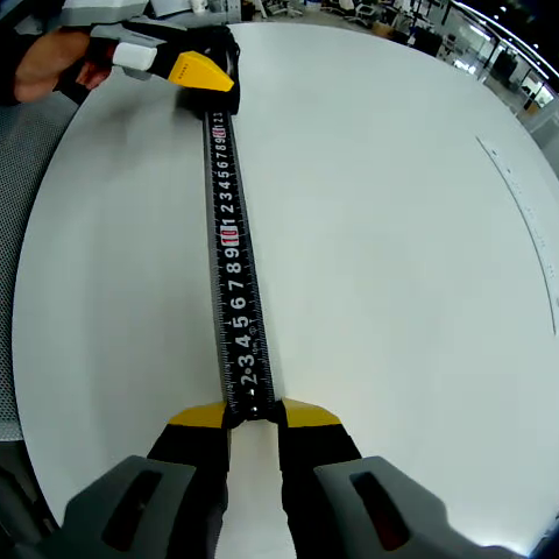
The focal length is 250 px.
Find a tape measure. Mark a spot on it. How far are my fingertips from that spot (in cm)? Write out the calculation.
Where the fingertips would meet: pixel (255, 400), depth ~ 12.5 cm
Tape measure: pixel (240, 325), depth ~ 11.8 cm
Forward = object depth - fingertip depth = 11.8 - 12.5 = -0.7 cm
Right of the fingertips ~ -0.8 cm
Down from the fingertips ~ -4.3 cm
Distance = sqrt(forward**2 + right**2 + down**2) = sqrt((-0.7)**2 + (-0.8)**2 + (-4.3)**2) = 4.4 cm
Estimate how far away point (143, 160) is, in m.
0.18
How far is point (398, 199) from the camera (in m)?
0.16
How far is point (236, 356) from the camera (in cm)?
11.4
